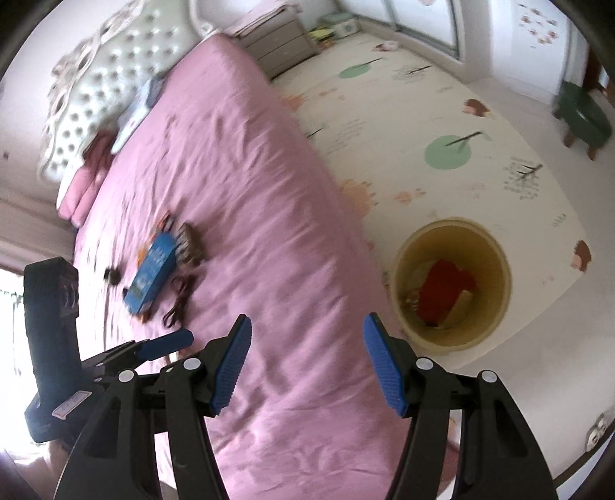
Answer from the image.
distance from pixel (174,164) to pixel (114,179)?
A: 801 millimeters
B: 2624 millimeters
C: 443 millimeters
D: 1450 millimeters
A
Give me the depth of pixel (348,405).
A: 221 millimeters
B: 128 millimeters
A
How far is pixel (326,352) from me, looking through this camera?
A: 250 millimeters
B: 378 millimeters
A
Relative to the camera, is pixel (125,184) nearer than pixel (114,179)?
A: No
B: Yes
B
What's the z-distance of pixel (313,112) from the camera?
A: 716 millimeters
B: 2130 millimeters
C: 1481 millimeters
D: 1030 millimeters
D
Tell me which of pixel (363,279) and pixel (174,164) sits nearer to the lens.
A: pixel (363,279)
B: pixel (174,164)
A
